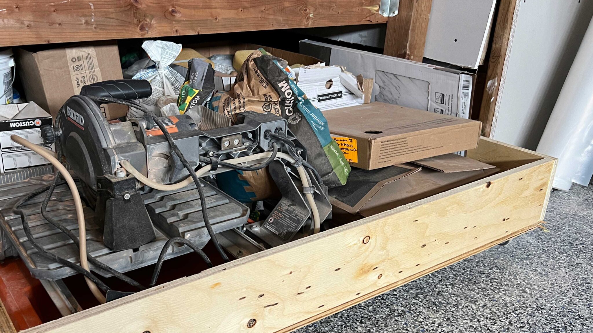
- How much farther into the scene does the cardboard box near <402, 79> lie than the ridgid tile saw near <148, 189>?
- From the viewpoint, the cardboard box near <402, 79> is farther than the ridgid tile saw near <148, 189> by approximately 0.75 m.
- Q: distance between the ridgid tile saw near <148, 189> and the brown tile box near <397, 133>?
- The vector from the ridgid tile saw near <148, 189> to the brown tile box near <397, 133> has a length of 0.67 m.
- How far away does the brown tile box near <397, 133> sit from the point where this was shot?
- The brown tile box near <397, 133> sits 1.68 m from the camera.
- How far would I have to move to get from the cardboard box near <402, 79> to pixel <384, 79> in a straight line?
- A string stretched from the cardboard box near <402, 79> to pixel <384, 79> would measure 0.07 m.
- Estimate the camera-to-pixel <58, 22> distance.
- Looking through the camera, pixel <58, 22> is about 1.65 m away.
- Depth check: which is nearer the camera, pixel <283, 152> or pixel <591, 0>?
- Between pixel <283, 152> and pixel <591, 0>, the one closer to the camera is pixel <283, 152>.
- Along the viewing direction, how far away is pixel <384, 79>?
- The estimated depth of pixel <384, 79> from the camera is 2.11 m.
